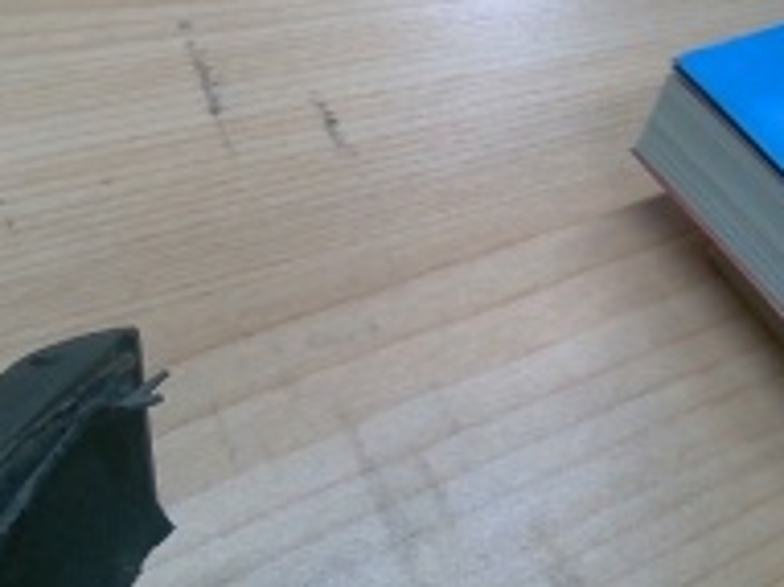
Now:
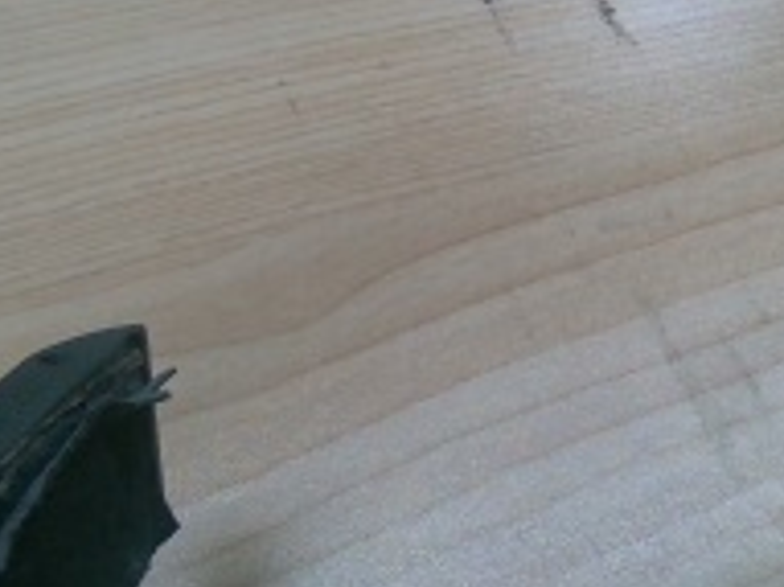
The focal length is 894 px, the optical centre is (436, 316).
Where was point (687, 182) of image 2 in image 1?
[393, 295]
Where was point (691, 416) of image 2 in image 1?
[380, 528]
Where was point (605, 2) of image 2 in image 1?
[329, 113]
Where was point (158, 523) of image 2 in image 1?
on the gripper
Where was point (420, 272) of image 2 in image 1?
hidden
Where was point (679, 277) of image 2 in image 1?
[379, 390]
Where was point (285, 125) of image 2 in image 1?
[0, 246]
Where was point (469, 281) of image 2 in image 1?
[177, 403]
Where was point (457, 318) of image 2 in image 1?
[162, 442]
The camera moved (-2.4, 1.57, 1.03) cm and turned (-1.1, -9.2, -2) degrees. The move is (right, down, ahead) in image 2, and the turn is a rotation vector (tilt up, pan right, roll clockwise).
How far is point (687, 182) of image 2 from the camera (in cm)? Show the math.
Match in image 1: (393, 295)
Lens distortion: small
Corrected for the turn = (393, 295) rotated by (1.1, 9.2, 2) degrees = (538, 279)
Disparity in x = 538 - 687 = -149 px
Pixels from centre = 538 - 436 = 102 px
Depth = (focal length × move right - pixels from centre × move ahead) / disparity = (894 × (-2.4) - 102 × 1.03) / (-149) = (-2145.6 - 105.06) / (-149) = -2250.66 / (-149) = 15.1 cm
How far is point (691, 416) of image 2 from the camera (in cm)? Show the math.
Match in image 1: (380, 528)
Lens distortion: small
Corrected for the turn = (380, 528) rotated by (1.1, 9.2, 2) degrees = (517, 511)
Disparity in x = 517 - 691 = -174 px
Pixels from centre = 517 - 436 = 81 px
Depth = (focal length × move right - pixels from centre × move ahead) / disparity = (894 × (-2.4) - 81 × 1.03) / (-174) = (-2145.6 - 83.43) / (-174) = -2229.03 / (-174) = 12.8 cm
